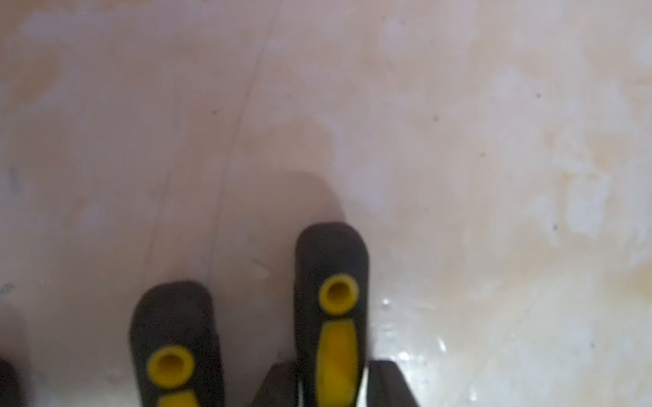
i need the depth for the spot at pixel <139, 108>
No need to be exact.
From the lens, the spot at pixel <139, 108> is about 81 mm away.
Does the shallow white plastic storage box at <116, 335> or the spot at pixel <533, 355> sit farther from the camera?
I can't find the shallow white plastic storage box in this picture.
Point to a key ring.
I don't see a key ring.
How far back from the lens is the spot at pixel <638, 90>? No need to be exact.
The distance between the lens and the spot at pixel <638, 90> is 105 mm.
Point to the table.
<553, 54>
